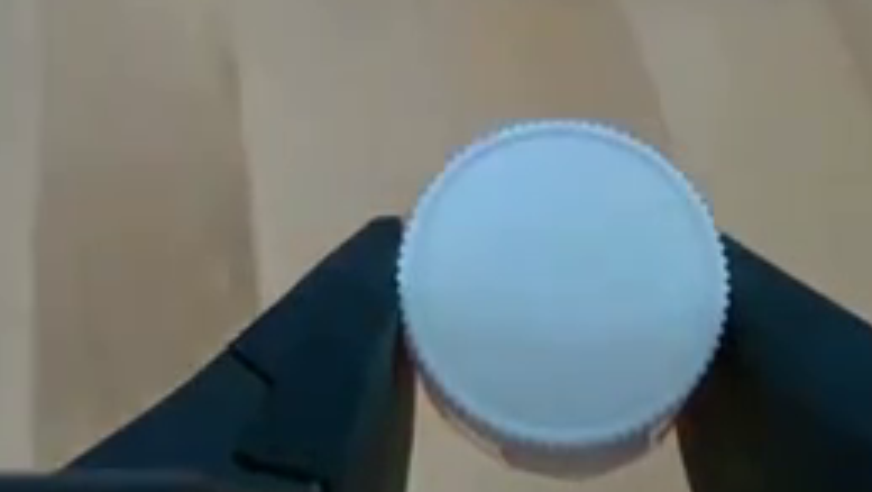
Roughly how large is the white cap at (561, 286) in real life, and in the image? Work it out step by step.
Real size ~ 2.7 cm
Edges: (462, 423), (658, 154)
Size in pixels = sqrt((658 - 462)**2 + (423 - 154)**2) = 333 px
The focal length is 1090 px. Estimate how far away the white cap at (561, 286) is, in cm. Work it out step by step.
Distance = focal length * real size / size in pixels = 1090 * 2.7 / 333 = 8.8 cm
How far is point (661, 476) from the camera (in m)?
0.201
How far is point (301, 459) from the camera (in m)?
0.061
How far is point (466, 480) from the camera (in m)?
0.203
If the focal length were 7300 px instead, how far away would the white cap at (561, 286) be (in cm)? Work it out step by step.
Distance = focal length * real size / size in pixels = 7300 * 2.7 / 333 = 59.2 cm
